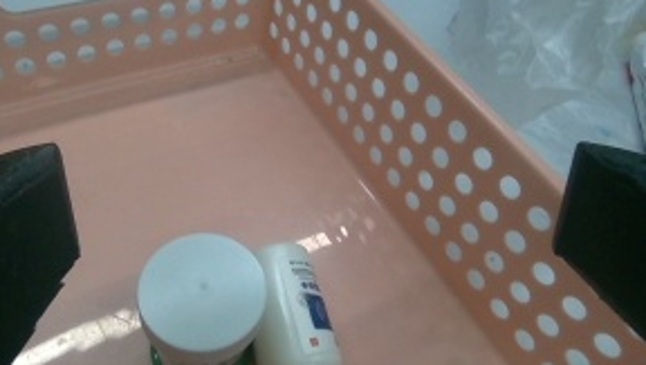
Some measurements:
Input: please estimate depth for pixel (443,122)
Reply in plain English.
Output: Somewhere near 20.1 centimetres.
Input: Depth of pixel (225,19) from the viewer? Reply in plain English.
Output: The depth is 27.9 centimetres.
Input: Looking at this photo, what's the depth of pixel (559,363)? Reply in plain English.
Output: About 18.9 centimetres.
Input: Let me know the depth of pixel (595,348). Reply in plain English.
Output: Approximately 17.4 centimetres.
